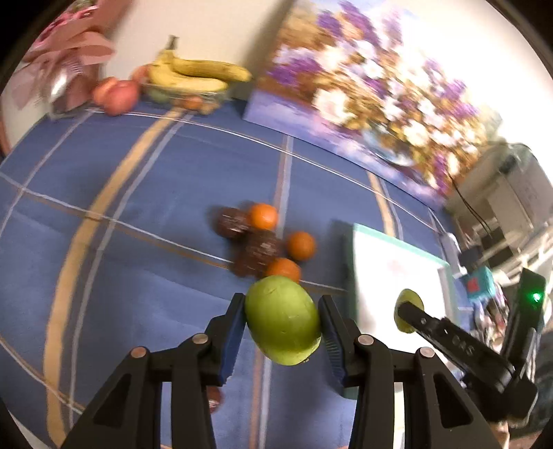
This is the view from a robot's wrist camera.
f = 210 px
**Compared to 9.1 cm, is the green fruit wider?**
No

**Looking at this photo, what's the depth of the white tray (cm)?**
33.0 cm

